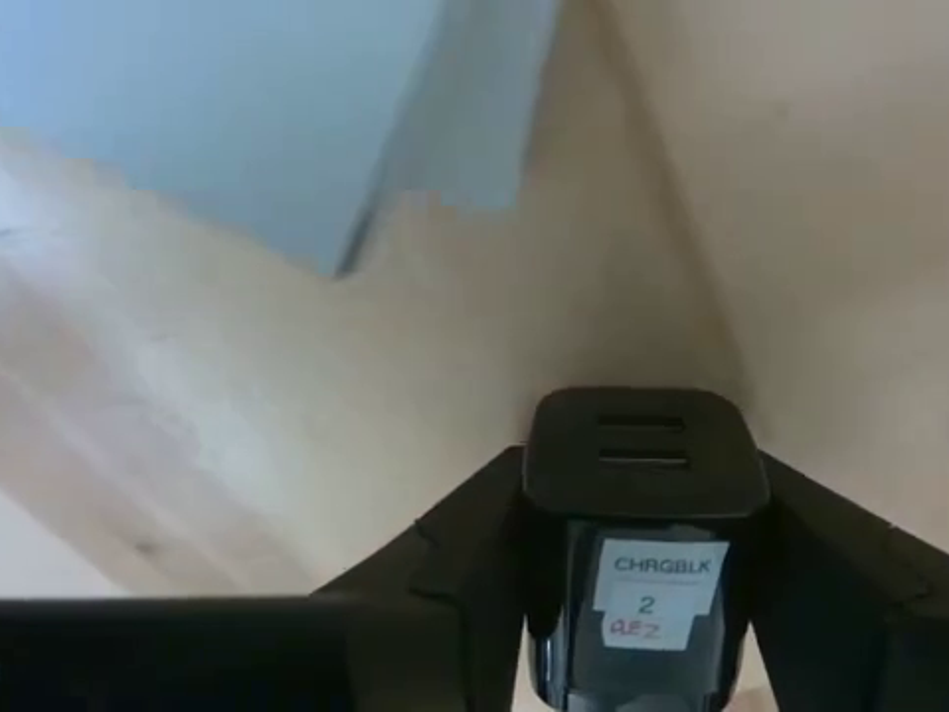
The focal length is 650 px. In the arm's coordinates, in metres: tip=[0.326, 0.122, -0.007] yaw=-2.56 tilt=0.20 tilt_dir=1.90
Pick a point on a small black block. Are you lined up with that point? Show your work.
Small black block: at (647, 475)
Where the gripper would land: (630, 467)
Gap right in the image ~ 0.000 m
Gap up in the image ~ 0.017 m
Image right, in the arm's axes = (cos(yaw), sin(yaw)) = (cos(-2.56), sin(-2.56)) = (-0.836, -0.549)
Image up, in the arm's axes = (-sin(yaw), cos(yaw)) = (0.549, -0.836)
Move = gap right * image right + gap up * image up = 0.000 * (-0.836, -0.549) + 0.017 * (0.549, -0.836) = (0.009, -0.014) m
New position = tip + move = (0.326, 0.122) + (0.009, -0.014) = (0.335, 0.108) m
Length of the move = sqrt(0.009**2 + (-0.014)**2) = 0.017 m
Lined up (within 0.02 m)? 0.017 < 0.02, so yes
